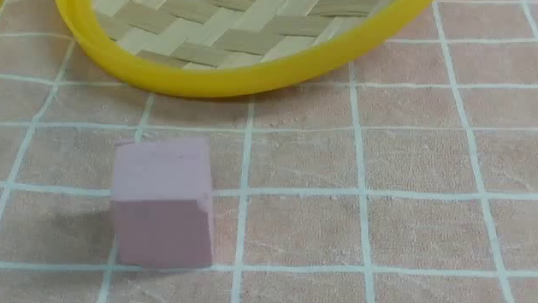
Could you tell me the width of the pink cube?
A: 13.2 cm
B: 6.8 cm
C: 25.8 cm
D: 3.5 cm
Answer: D
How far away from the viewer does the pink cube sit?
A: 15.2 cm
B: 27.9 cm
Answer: B
